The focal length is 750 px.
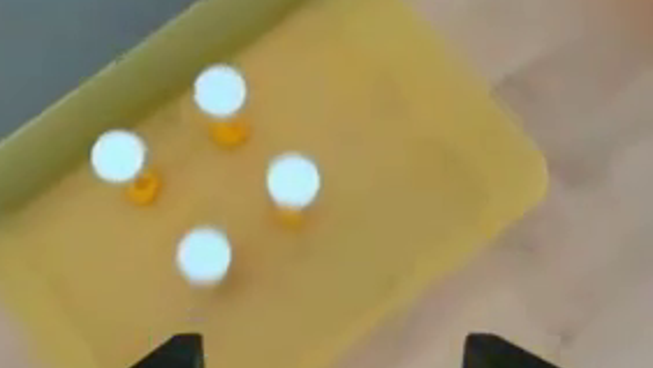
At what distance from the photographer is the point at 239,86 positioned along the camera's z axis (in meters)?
0.381

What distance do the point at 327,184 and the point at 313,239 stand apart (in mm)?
34

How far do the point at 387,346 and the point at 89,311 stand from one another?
168 millimetres

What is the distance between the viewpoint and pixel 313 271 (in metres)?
0.421

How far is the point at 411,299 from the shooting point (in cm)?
41.7

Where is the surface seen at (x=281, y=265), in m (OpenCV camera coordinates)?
(-0.026, 0.046, 0.421)

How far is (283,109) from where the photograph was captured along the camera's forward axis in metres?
0.444

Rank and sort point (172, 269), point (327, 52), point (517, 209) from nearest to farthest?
point (517, 209) → point (172, 269) → point (327, 52)

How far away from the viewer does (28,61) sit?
1.318 metres

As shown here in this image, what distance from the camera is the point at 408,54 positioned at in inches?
16.32

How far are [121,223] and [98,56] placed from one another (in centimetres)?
98.1

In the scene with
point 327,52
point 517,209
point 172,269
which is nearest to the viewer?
point 517,209

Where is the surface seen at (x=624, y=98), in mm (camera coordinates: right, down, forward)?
(173, -49, 457)

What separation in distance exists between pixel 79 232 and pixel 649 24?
35.8 centimetres

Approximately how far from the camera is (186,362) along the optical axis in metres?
0.093

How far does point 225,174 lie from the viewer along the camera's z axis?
0.433 metres

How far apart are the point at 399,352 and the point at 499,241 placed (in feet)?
0.279

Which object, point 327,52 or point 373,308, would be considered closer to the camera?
point 373,308

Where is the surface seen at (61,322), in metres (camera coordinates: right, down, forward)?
(-0.146, 0.076, 0.398)

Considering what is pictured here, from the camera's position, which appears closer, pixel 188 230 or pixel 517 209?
pixel 517 209

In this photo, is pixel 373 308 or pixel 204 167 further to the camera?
pixel 204 167

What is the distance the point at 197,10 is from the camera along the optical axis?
0.393m

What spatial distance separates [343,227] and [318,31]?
0.121m
